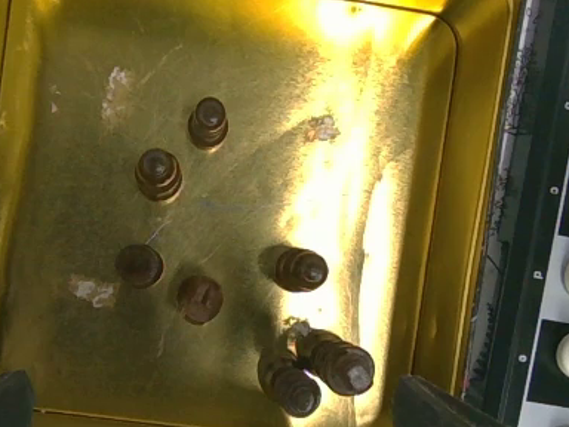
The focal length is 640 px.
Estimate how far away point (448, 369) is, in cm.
21.1
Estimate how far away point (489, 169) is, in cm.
19.9
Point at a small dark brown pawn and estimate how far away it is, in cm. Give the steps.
Pixel: (140, 264)
Edges: (116, 266), (163, 266)
Span in the image = 163 - 116 = 47 px
Real span ≈ 1.6 cm
Distance = focal length · real span / span in the image = 640 · 1.6 / 47 = 21.8 cm
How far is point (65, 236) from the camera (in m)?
0.235
